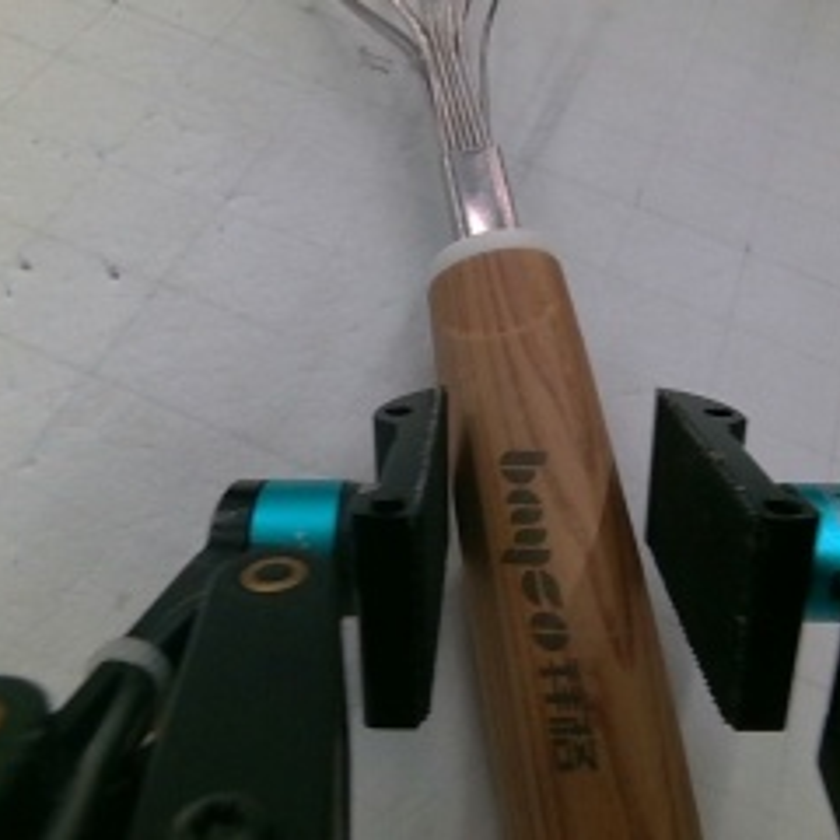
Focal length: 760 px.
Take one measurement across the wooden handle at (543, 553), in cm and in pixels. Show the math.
Physical size ~ 1.9 cm
Endpoints: (468, 570), (632, 535)
Size in the image = sqrt((632 - 468)**2 + (570 - 535)**2) = 168 px
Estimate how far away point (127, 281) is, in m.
0.131
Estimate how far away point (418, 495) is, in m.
0.072
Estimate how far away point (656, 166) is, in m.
0.164
